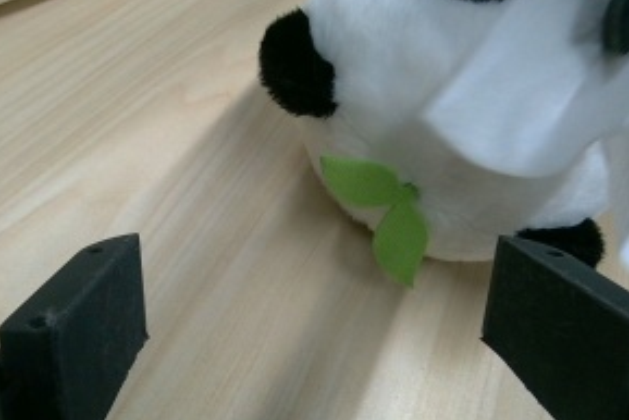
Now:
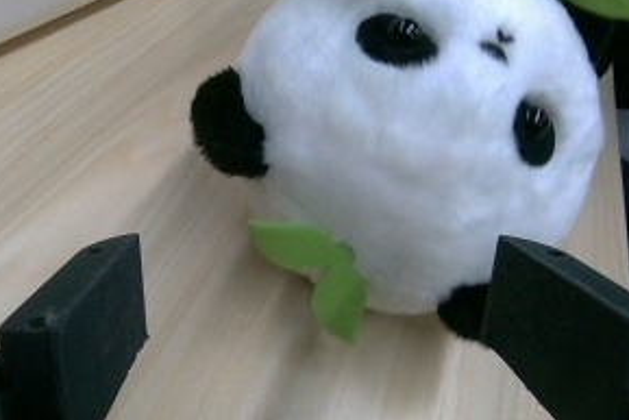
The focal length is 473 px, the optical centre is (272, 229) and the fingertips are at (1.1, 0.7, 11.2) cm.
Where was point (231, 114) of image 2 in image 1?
[300, 53]
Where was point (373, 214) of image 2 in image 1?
[442, 153]
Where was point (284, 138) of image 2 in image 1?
[355, 75]
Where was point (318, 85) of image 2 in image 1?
[393, 21]
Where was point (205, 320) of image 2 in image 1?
[256, 263]
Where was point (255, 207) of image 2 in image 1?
[315, 149]
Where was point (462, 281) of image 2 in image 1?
[527, 226]
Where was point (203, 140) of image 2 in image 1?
[271, 79]
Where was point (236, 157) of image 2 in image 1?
[304, 95]
